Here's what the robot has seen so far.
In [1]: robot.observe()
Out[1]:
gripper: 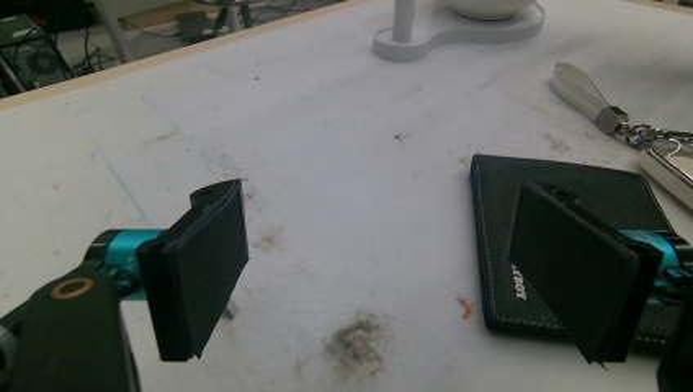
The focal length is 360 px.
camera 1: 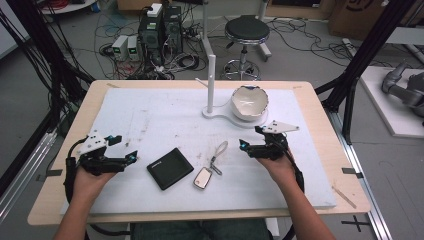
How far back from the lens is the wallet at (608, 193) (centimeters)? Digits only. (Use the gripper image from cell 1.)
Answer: 20.3
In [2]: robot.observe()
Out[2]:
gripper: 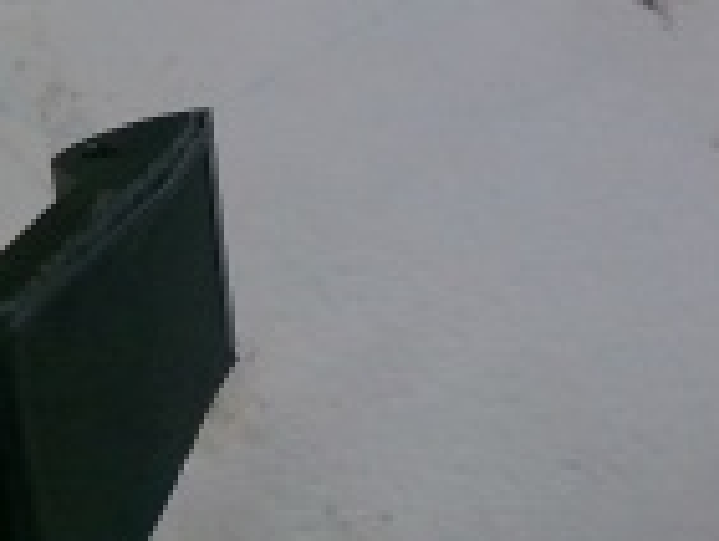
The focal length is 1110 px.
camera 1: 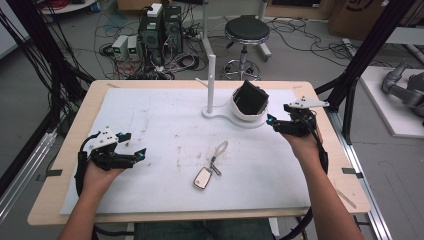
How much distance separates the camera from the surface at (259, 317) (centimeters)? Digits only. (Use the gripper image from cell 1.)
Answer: 16.5
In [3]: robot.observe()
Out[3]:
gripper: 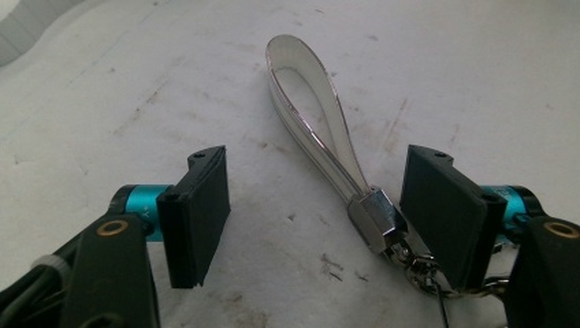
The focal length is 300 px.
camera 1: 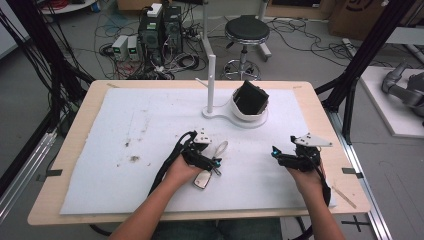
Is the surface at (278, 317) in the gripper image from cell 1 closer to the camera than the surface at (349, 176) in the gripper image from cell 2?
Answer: yes
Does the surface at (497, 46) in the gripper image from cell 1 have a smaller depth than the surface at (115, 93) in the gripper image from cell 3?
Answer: no
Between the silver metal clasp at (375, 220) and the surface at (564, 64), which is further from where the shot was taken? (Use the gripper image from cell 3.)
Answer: surface at (564, 64)
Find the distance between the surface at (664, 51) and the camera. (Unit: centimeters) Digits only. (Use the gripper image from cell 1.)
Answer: 38.2
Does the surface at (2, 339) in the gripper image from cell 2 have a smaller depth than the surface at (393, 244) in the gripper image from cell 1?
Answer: yes
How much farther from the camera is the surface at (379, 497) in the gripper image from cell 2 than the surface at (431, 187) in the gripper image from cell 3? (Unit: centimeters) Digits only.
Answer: 9.1
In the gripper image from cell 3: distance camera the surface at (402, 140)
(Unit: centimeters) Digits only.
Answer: 11.8
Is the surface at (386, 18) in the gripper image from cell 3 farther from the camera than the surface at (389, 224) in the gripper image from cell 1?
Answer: no
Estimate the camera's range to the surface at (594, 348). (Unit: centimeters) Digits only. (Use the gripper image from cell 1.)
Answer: 7.3
